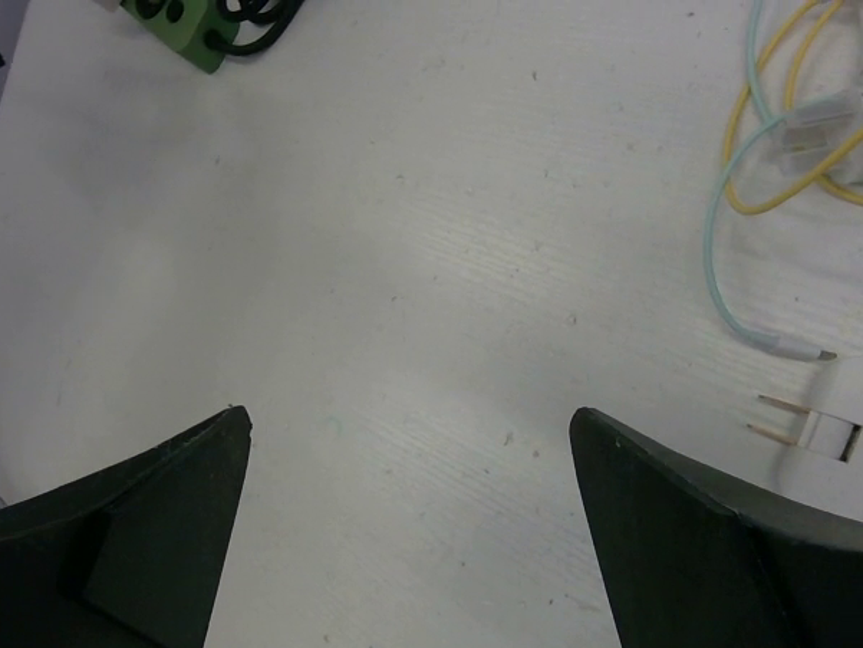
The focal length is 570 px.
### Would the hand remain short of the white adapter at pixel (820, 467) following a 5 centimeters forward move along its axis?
No

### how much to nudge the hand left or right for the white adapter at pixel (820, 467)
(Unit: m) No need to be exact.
Approximately 0.16 meters to the right.

